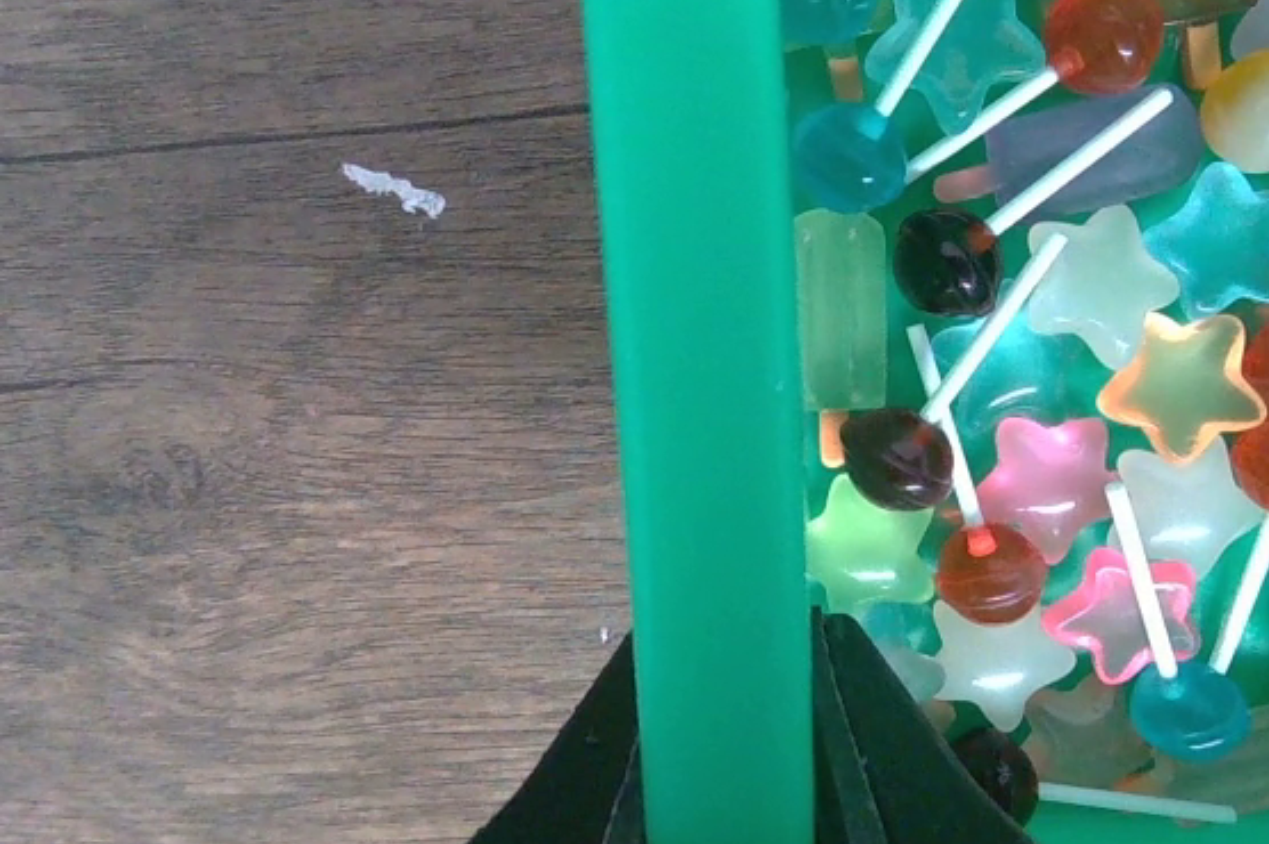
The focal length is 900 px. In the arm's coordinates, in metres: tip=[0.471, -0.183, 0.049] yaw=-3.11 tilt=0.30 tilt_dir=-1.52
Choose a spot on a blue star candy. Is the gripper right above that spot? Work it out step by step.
Blue star candy: pixel (1224, 245)
Spot straight below the gripper: (745, 668)
Offset right in the image ≈ 0.065 m
Offset up in the image ≈ 0.043 m
Image right, in the arm's axes = (cos(yaw), sin(yaw)) = (cos(-3.11), sin(-3.11)) = (-1.000, -0.032)
Image up, in the arm's axes = (-sin(yaw), cos(yaw)) = (0.032, -1.000)
Move = offset right × image right + offset up × image up = 0.065 × (-1.000, -0.032) + 0.043 × (0.032, -1.000) = (-0.064, -0.045) m
New position = tip + move = (0.471, -0.183) + (-0.064, -0.045) = (0.407, -0.228) m
Length of the move = √((-0.064)² + (-0.045)²) = 0.078 m
Lined up (within 0.02 m)? 0.078 ≥ 0.02, so no
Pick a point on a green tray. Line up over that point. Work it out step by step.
Green tray: pixel (688, 71)
Spot straight below the gripper: (745, 668)
Offset right in the image ≈ -0.002 m
Offset up in the image ≈ 0.056 m
Image right, in the arm's axes = (cos(yaw), sin(yaw)) = (cos(-3.11), sin(-3.11)) = (-1.000, -0.032)
Image up, in the arm's axes = (-sin(yaw), cos(yaw)) = (0.032, -1.000)
Move = offset right × image right + offset up × image up = -0.002 × (-1.000, -0.032) + 0.056 × (0.032, -1.000) = (0.004, -0.056) m
New position = tip + move = (0.471, -0.183) + (0.004, -0.056) = (0.475, -0.239) m
Length of the move = √(0.004² + (-0.056)²) = 0.056 m
Lined up before moving (within 0.02 m)? 0.056 ≥ 0.02, so no
